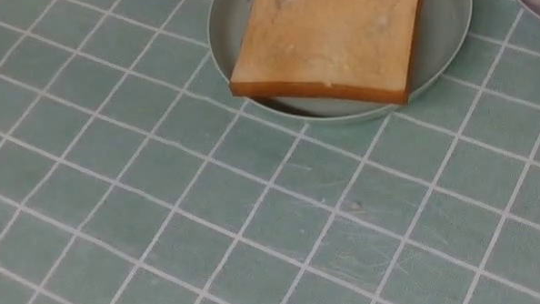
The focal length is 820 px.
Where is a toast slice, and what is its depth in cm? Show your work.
Location: (327, 45)
Endpoints: (249, 18), (416, 28)
Size in pixels = sqrt((416 - 249)**2 + (28 - 18)**2) = 167 px
Actual size ~ 11.5 cm
Distance = focal length * actual size / size in pixels = 820 * 11.5 / 167 = 56.5 cm
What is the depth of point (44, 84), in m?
0.596
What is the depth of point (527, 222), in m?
0.490
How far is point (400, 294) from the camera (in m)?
0.475
